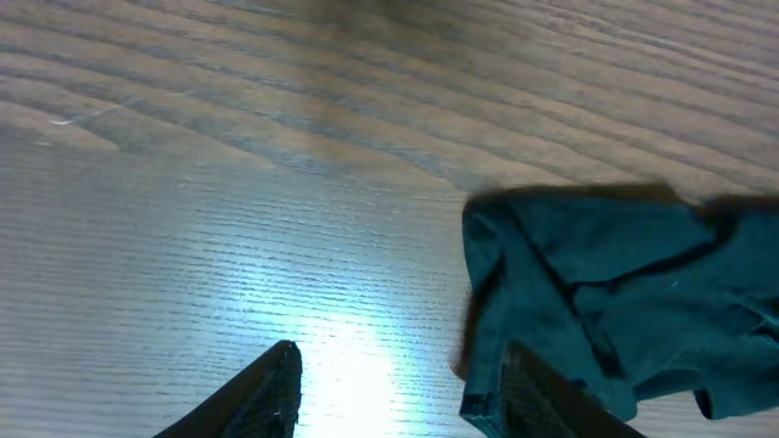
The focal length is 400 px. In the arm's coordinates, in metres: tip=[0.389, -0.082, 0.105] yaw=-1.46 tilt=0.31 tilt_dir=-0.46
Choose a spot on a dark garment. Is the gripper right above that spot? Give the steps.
Dark garment: at (628, 285)
Going straight down, the gripper lands at: (352, 241)
Gap right in the image: about 0.165 m
Gap up in the image: about -0.031 m
Image right, in the arm's axes = (cos(yaw), sin(yaw)) = (cos(-1.46), sin(-1.46)) = (0.111, -0.994)
Image up, in the arm's axes = (-sin(yaw), cos(yaw)) = (0.994, 0.111)
Move = gap right * image right + gap up * image up = 0.165 * (0.111, -0.994) + (-0.031) * (0.994, 0.111) = (-0.012, -0.167) m
New position = tip + move = (0.389, -0.082) + (-0.012, -0.167) = (0.377, -0.249) m
Distance to move = sqrt((-0.012)^2 + (-0.167)^2) = 0.167 m
Lined up (within 0.02 m)? 0.167 >= 0.02, so no
